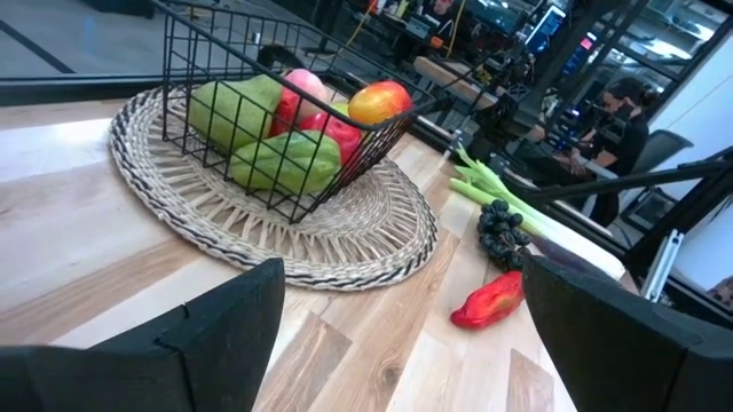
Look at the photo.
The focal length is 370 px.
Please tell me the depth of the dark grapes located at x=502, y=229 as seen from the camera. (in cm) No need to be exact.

48 centimeters or so.

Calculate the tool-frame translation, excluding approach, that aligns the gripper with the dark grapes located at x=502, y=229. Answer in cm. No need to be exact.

Move the gripper 16 centimeters right and 13 centimeters down.

